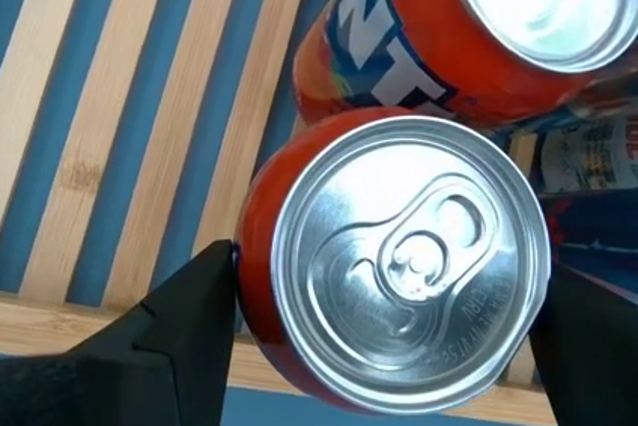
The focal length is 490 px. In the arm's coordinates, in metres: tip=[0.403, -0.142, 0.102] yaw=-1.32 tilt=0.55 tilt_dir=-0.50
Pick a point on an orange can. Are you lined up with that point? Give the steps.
Orange can: at (396, 264)
Going straight down, the gripper lands at: (398, 278)
Offset right in the image ≈ -0.011 m
Offset up in the image ≈ 0.006 m
Image right, in the arm's axes = (cos(yaw), sin(yaw)) = (cos(-1.32), sin(-1.32)) = (0.248, -0.969)
Image up, in the arm's axes = (-sin(yaw), cos(yaw)) = (0.969, 0.248)
Move = offset right × image right + offset up × image up = -0.011 × (0.248, -0.969) + 0.006 × (0.969, 0.248) = (0.003, 0.012) m
Target = tip + move = (0.403, -0.142) + (0.003, 0.012) = (0.406, -0.130) m
Distance to move = √(0.003² + 0.012²) = 0.012 m
Lined up (within 0.02 m)? 0.012 < 0.02, so yes
